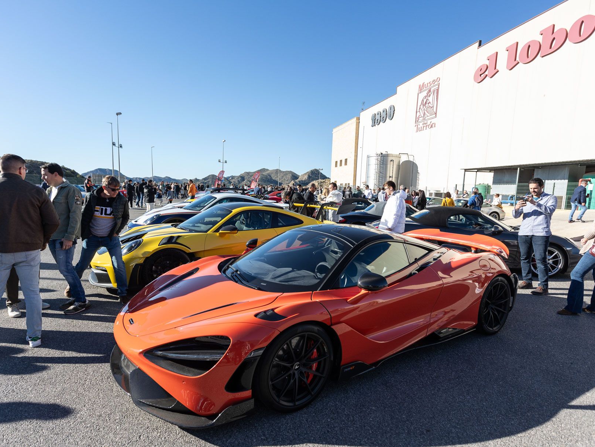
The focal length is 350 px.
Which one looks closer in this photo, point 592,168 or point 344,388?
point 344,388

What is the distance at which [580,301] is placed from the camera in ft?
15.2

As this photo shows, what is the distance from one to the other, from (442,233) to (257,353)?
4722 millimetres

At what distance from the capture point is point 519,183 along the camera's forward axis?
25.0 meters

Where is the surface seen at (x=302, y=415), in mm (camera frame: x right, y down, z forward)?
(32, 1319, 2431)

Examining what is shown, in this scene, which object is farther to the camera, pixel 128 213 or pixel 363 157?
pixel 363 157

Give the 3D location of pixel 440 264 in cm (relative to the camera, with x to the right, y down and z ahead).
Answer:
(136, 39, 347)

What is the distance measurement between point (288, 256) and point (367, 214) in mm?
6026

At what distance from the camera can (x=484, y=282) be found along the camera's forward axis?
3.77m

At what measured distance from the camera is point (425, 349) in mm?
3558

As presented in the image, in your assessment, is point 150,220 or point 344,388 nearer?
point 344,388

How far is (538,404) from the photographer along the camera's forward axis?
2.73 meters

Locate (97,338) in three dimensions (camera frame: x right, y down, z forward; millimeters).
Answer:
(-2022, 1158, 3433)

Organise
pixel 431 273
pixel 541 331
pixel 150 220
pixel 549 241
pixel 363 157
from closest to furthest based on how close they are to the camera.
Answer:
pixel 431 273, pixel 541 331, pixel 549 241, pixel 150 220, pixel 363 157

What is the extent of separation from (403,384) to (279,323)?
1302 mm

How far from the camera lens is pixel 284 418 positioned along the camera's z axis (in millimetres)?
2395

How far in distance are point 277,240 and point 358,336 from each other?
1289mm

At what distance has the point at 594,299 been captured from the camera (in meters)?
4.81

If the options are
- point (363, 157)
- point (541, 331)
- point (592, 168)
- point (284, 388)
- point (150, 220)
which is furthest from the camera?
point (363, 157)

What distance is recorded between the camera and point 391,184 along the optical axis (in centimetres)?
642

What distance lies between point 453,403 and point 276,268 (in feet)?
5.46

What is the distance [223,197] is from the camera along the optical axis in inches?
420

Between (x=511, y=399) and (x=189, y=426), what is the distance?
2.37 metres
